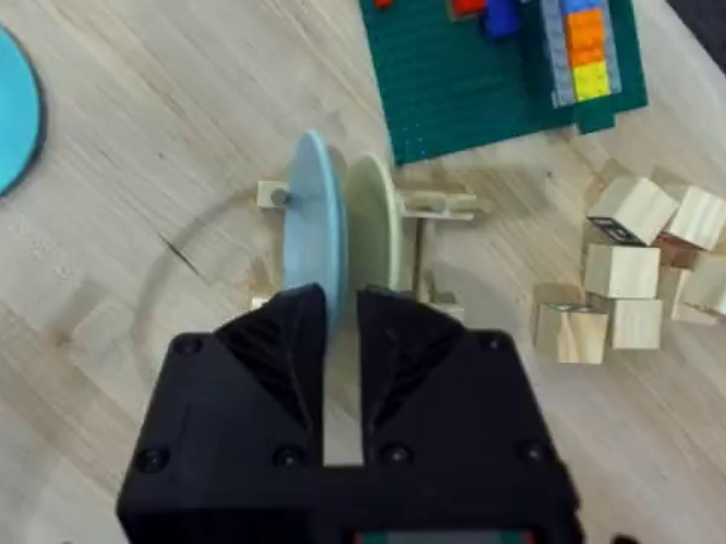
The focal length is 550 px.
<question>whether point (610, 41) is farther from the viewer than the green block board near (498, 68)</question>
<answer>No</answer>
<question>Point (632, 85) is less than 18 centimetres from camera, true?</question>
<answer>No</answer>
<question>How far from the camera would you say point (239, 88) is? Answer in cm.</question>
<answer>31.4 centimetres</answer>
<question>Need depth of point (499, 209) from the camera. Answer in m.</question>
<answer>0.345 metres</answer>
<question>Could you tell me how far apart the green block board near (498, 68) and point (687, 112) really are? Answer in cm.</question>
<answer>12.7 centimetres</answer>
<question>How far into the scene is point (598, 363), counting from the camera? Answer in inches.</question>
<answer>13.1 inches</answer>
